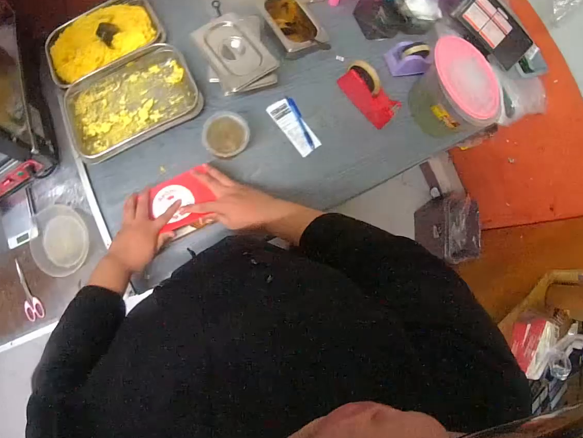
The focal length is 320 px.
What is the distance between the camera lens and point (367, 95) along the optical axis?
71.4 centimetres

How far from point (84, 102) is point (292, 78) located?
51.4 centimetres

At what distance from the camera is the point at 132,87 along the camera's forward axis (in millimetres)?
640

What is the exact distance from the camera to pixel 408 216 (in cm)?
164.8

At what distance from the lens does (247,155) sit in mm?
674

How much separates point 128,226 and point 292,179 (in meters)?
0.361

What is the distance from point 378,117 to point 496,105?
1.077 feet

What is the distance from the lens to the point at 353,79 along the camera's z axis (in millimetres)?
691

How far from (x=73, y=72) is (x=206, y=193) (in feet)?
1.506

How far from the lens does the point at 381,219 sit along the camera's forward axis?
1586mm

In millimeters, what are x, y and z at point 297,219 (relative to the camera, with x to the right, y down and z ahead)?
(10, 1, 588)

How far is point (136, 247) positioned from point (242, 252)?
0.658ft

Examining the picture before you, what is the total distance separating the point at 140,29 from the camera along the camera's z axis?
0.602 meters

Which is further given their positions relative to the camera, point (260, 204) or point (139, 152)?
point (139, 152)

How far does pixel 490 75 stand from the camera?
2.108ft

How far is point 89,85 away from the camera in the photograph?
1.913 ft

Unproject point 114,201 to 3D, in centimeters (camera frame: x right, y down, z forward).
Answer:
(-39.6, -3.7, 63.7)

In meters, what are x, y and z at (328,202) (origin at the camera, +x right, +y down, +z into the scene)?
(0.085, -0.038, 0.733)

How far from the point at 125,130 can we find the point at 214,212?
0.299m
